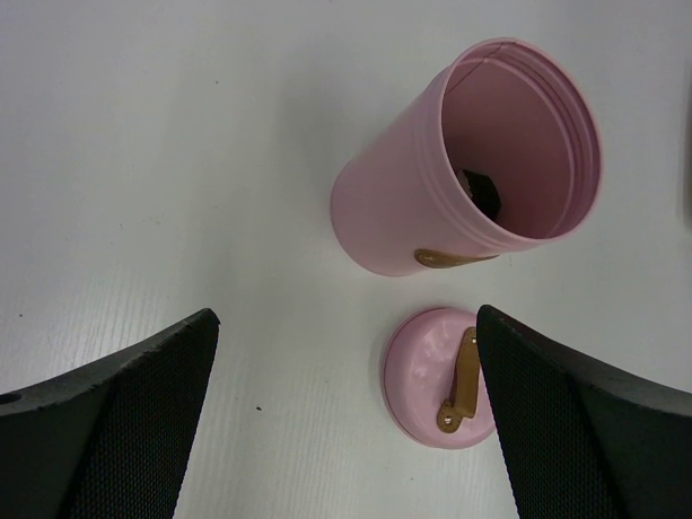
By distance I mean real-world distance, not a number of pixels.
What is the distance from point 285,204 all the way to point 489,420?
226 millimetres

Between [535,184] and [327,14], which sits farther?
[327,14]

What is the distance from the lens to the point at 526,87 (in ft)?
0.820

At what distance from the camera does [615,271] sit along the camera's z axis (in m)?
0.436

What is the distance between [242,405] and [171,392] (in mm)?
202

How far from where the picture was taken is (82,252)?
0.281 metres

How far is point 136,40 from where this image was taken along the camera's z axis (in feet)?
1.023

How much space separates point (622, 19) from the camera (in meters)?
0.498

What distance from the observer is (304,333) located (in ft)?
1.055

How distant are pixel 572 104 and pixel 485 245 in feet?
0.313

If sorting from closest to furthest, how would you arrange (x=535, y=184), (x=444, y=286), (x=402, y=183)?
(x=402, y=183)
(x=535, y=184)
(x=444, y=286)

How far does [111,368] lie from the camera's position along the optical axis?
9.3 centimetres

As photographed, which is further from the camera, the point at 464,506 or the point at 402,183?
the point at 464,506

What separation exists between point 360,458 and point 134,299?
0.194m

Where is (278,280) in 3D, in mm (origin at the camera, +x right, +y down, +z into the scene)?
(-49, 15, 321)

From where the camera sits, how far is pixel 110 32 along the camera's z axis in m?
0.306

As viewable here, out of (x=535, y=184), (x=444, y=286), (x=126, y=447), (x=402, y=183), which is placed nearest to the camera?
(x=126, y=447)

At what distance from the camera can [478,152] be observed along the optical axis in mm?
305

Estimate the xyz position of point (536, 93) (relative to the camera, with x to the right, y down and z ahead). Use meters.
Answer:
(0.109, -0.095, 0.250)

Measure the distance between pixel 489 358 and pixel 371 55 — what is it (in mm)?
317

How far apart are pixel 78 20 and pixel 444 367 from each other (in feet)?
1.166

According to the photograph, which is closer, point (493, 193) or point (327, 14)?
point (493, 193)

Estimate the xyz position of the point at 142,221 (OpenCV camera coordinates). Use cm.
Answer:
(-13.6, -2.5, 29.6)
